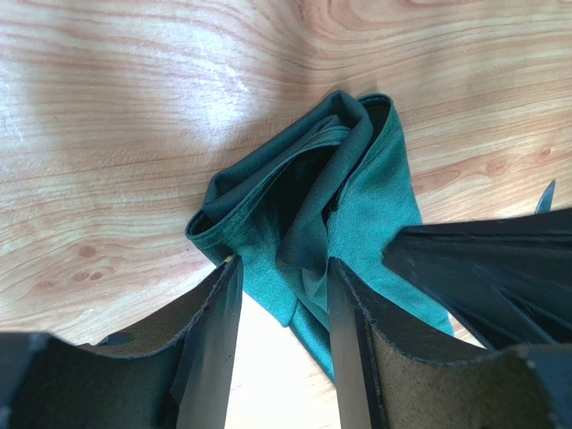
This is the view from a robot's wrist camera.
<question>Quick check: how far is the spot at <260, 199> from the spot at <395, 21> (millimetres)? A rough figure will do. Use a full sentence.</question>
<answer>A string stretched from the spot at <260, 199> to the spot at <395, 21> would measure 93 mm.</answer>
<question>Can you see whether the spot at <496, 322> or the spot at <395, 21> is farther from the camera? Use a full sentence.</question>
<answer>Between the spot at <496, 322> and the spot at <395, 21>, the more distant from the lens is the spot at <395, 21>.</answer>
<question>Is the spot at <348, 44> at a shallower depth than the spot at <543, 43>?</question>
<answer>yes</answer>
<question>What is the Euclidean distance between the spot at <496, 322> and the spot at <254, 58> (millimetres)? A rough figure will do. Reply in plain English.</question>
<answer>Straight-line distance, the spot at <496, 322> to the spot at <254, 58>: 124 mm.</answer>
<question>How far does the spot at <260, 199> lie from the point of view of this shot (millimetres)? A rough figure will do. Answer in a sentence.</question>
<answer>The distance between the camera and the spot at <260, 199> comes out to 148 mm.</answer>
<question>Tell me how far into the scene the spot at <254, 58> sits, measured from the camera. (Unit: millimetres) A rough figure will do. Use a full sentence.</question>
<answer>Looking through the camera, the spot at <254, 58> is about 139 mm away.</answer>
